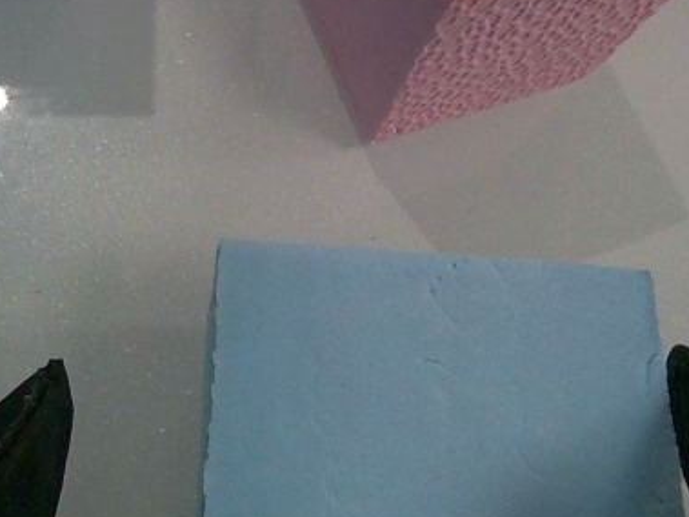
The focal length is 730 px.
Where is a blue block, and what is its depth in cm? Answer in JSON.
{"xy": [440, 435], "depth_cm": 8.8}
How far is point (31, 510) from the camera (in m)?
0.087
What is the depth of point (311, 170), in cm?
16.9
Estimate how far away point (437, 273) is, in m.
0.095
